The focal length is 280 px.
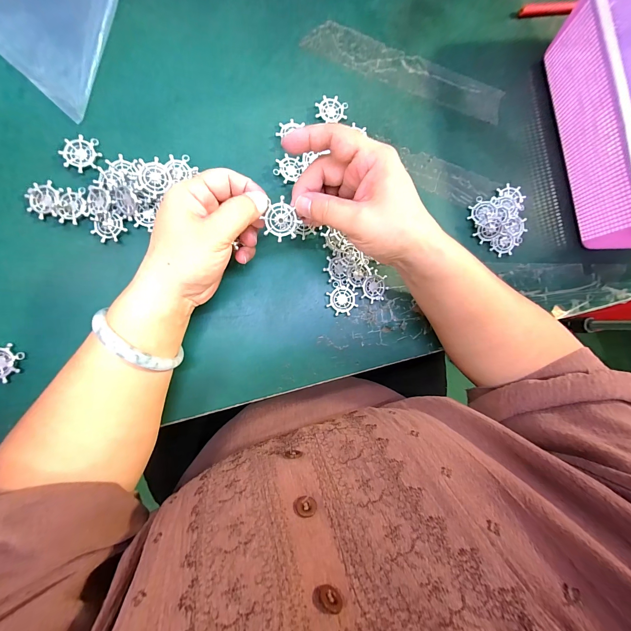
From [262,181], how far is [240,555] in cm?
29.5

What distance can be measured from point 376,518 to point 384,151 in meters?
0.234

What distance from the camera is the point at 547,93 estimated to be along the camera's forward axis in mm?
334

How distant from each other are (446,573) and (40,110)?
1.533 feet

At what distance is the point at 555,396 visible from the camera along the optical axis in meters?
0.220

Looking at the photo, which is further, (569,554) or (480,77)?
(480,77)

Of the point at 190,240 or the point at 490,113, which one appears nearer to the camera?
the point at 190,240

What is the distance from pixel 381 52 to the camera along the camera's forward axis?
311 mm

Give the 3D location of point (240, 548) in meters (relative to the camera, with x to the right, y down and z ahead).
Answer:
(-0.041, 0.127, 0.154)

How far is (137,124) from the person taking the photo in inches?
10.69

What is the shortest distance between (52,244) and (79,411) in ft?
0.543

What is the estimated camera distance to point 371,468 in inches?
7.65

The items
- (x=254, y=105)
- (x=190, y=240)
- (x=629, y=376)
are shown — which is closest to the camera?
(x=190, y=240)

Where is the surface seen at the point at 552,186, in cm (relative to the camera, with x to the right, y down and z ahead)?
(27.7, -15.1, 33.0)

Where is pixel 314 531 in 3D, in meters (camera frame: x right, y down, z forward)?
(0.000, 0.128, 0.167)

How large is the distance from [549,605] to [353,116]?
0.390m

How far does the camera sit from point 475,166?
1.047ft

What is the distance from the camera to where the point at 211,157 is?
0.911 ft

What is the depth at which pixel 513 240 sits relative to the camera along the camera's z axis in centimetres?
31.4

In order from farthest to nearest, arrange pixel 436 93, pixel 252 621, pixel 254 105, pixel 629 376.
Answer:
pixel 436 93
pixel 254 105
pixel 629 376
pixel 252 621

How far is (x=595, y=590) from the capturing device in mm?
129

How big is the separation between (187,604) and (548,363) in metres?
0.301

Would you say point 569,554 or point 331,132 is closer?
point 569,554
